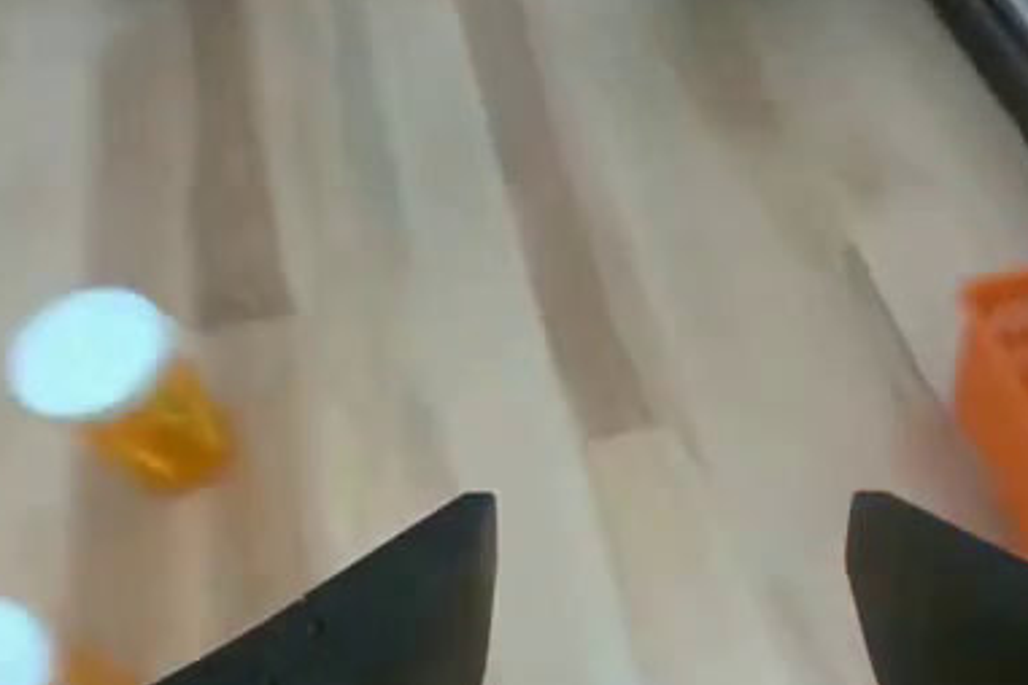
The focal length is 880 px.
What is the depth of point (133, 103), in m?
0.402
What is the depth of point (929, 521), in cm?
9.4
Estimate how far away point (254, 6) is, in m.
0.436
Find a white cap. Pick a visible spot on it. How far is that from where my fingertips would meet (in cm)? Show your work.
Where the fingertips would meet: at (676, 525), depth ~ 10.9 cm
White cap: at (93, 351), depth ~ 25.6 cm
Forward = object depth - fingertip depth = 25.6 - 10.9 = 14.7 cm
Right of the fingertips ~ -15.7 cm
Down from the fingertips ~ -2.6 cm
Total distance = sqrt(forward**2 + right**2 + down**2) = sqrt(14.7**2 + (-15.7)**2 + (-2.6)**2) = 21.7 cm
